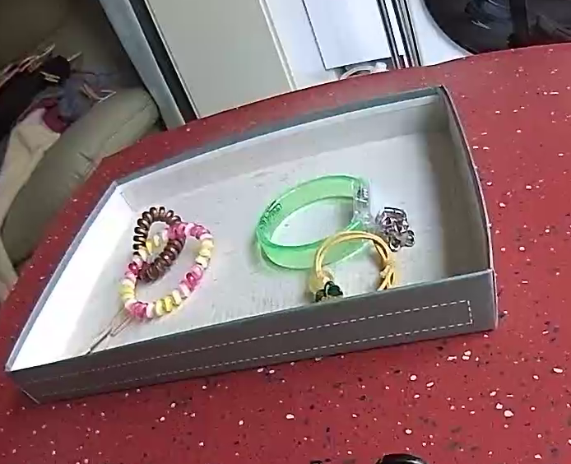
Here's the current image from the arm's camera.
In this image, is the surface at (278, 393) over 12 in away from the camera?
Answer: No
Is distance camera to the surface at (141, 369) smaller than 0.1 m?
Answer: No
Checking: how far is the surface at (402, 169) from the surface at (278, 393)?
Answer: It's about 181 mm.
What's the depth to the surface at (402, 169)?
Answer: 337 mm or so.
